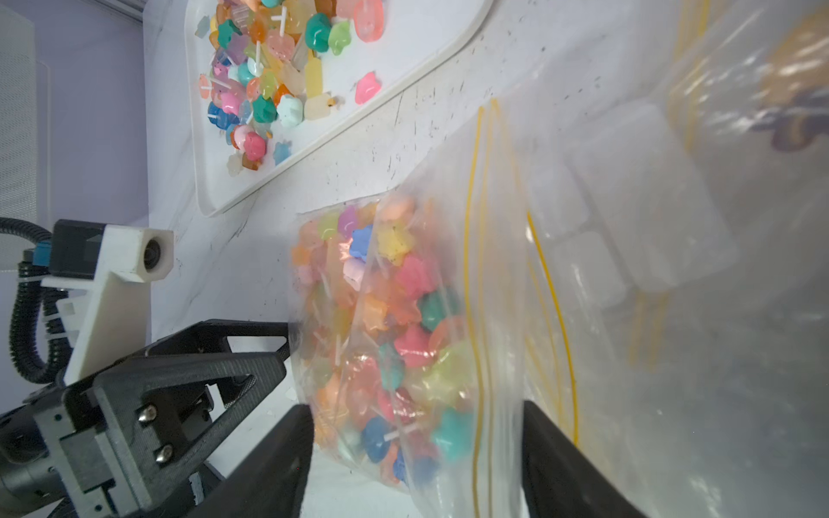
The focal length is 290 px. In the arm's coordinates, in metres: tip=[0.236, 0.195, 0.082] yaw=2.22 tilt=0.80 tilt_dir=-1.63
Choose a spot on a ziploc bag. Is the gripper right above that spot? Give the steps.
Ziploc bag: pixel (680, 243)
Spot straight below the gripper: (491, 363)
Gap right in the image ~ 0.072 m
Gap up in the image ~ 0.055 m
Image right, in the arm's axes = (cos(yaw), sin(yaw)) = (cos(2.22), sin(2.22)) = (-0.605, 0.797)
Image up, in the arm's axes = (-sin(yaw), cos(yaw)) = (-0.797, -0.605)
Move = gap right * image right + gap up * image up = 0.072 * (-0.605, 0.797) + 0.055 * (-0.797, -0.605) = (-0.087, 0.024) m
Target = tip + move = (0.236, 0.195) + (-0.087, 0.024) = (0.149, 0.219) m
Distance to move = sqrt((-0.087)**2 + 0.024**2) = 0.090 m
Lined up (within 0.02 m)? 0.090 >= 0.02, so no
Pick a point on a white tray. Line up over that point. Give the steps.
White tray: pixel (430, 27)
Spot straight below the gripper: (491, 363)
Gap right in the image ~ -0.033 m
Gap up in the image ~ 0.172 m
Image right, in the arm's axes = (cos(yaw), sin(yaw)) = (cos(2.22), sin(2.22)) = (-0.605, 0.797)
Image up, in the arm's axes = (-sin(yaw), cos(yaw)) = (-0.797, -0.605)
Move = gap right * image right + gap up * image up = -0.033 * (-0.605, 0.797) + 0.172 * (-0.797, -0.605) = (-0.117, -0.130) m
Target = tip + move = (0.236, 0.195) + (-0.117, -0.130) = (0.119, 0.065) m
Distance to move = sqrt((-0.117)**2 + (-0.130)**2) = 0.175 m
Already lined up (within 0.02 m)? 0.175 >= 0.02, so no
